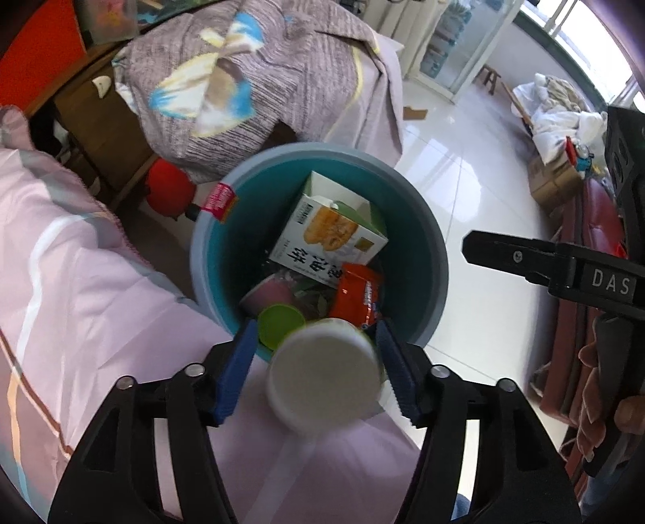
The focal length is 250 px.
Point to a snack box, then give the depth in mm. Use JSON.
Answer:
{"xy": [327, 238], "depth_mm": 247}

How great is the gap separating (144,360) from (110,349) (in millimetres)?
19

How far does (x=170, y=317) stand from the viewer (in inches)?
4.60

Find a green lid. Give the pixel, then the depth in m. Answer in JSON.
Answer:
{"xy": [280, 325], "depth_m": 0.261}

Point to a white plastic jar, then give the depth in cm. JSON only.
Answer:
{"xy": [325, 375], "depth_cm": 9.8}

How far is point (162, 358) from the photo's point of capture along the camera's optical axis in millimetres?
97

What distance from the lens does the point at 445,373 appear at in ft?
0.232

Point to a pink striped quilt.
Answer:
(81, 302)

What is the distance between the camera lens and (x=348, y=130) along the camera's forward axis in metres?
0.339

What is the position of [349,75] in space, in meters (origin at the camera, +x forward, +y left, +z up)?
(0.257, -0.045, 0.245)

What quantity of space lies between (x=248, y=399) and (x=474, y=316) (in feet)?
2.715

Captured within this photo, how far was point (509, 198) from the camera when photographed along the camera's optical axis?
948 mm

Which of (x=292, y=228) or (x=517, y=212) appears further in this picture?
(x=517, y=212)

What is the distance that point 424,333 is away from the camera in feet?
0.640

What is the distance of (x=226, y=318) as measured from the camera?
0.652ft

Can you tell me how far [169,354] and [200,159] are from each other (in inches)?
7.61

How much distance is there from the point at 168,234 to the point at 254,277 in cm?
47.2

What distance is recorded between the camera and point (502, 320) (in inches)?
28.06

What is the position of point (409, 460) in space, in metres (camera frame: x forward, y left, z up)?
(0.106, -0.057, -0.120)

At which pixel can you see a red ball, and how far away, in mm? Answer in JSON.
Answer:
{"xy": [167, 190], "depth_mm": 532}

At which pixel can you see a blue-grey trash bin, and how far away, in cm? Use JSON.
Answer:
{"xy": [435, 250], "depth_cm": 22.4}

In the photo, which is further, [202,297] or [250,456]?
[202,297]
